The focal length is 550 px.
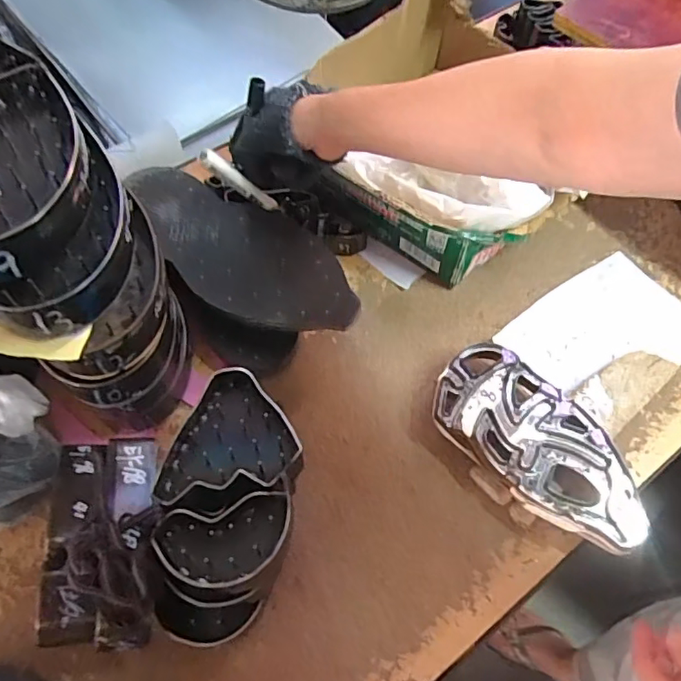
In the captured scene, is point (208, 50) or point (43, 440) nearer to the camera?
point (43, 440)

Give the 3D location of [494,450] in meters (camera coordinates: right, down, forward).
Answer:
(0.136, 0.097, 0.479)

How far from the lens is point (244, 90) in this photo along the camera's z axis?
1.496m

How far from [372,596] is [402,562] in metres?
0.038

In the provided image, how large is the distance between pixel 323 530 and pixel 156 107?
4.523 ft

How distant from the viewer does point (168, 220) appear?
54.3 centimetres

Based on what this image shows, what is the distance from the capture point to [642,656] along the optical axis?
1.385 feet

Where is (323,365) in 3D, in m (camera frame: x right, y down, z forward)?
(-0.016, 0.025, 0.549)

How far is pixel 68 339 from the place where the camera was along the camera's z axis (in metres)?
0.377

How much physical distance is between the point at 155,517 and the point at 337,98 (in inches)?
13.33

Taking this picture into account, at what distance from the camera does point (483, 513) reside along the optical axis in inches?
19.10

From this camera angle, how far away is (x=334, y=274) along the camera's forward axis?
515 mm

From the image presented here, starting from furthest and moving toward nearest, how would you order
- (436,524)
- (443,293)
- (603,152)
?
(443,293)
(436,524)
(603,152)

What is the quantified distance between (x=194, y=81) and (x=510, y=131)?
1368mm

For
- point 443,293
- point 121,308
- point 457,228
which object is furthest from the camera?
point 443,293

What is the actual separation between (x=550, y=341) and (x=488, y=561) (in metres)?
0.233

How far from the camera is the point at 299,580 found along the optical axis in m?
0.461

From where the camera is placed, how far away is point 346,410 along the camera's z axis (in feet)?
1.731

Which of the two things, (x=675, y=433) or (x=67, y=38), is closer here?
(x=675, y=433)

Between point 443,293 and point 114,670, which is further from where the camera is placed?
point 443,293

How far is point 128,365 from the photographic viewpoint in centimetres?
42.0

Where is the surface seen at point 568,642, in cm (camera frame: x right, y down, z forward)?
(42.8, 56.7, 101.8)

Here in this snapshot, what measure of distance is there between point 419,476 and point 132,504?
24.5cm
